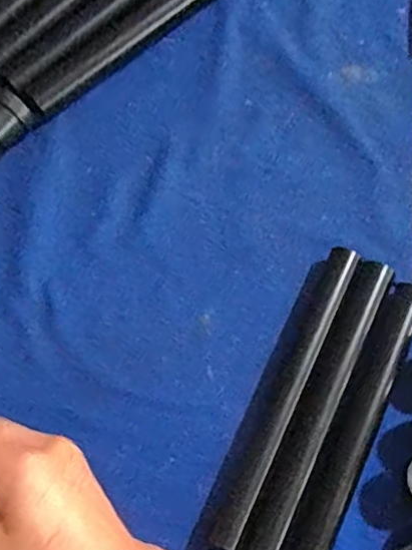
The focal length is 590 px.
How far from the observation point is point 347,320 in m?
0.40

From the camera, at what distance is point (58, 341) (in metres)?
0.42

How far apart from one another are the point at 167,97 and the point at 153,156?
0.174 ft

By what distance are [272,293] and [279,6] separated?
9.95 inches

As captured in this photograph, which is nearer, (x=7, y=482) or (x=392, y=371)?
(x=7, y=482)

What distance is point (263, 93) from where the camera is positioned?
49.4cm

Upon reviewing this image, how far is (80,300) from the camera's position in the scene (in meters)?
0.43

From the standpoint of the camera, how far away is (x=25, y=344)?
0.42 meters

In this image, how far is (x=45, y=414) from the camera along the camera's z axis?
0.41 m

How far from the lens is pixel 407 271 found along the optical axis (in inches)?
16.60

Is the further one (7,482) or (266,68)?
(266,68)

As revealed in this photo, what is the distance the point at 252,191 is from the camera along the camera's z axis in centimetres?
46.4

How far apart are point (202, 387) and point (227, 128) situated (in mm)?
209

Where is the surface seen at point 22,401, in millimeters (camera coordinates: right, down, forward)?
(-126, 88, 410)

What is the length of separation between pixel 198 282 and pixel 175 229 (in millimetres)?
45

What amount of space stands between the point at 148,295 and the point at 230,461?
0.440ft

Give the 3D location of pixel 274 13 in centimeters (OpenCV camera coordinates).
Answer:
(5.9, -21.5, 51.7)

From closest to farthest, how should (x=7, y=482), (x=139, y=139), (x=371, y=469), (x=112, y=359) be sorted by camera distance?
(x=7, y=482), (x=371, y=469), (x=112, y=359), (x=139, y=139)

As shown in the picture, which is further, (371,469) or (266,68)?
(266,68)

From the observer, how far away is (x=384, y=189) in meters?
0.45

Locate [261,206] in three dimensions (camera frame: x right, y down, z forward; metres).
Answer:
(0.043, -0.051, 0.458)

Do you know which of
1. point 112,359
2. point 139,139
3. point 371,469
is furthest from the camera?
point 139,139

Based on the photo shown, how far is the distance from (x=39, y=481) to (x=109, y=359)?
12.3 centimetres
